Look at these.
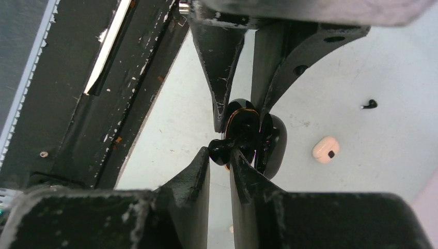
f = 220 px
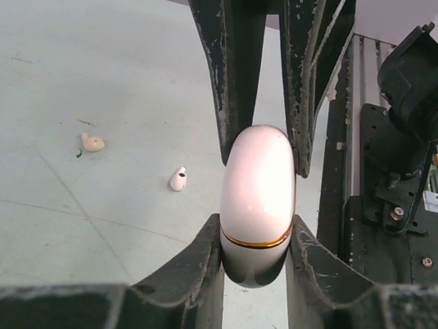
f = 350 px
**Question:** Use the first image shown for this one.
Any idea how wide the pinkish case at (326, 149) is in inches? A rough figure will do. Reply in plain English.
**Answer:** The pinkish case at (326, 149): about 2 inches.

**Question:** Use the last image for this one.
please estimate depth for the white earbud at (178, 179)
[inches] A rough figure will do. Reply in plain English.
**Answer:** The camera is 14 inches from the white earbud at (178, 179).

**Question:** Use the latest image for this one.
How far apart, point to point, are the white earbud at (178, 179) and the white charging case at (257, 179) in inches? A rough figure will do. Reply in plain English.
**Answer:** Roughly 10 inches in a straight line.

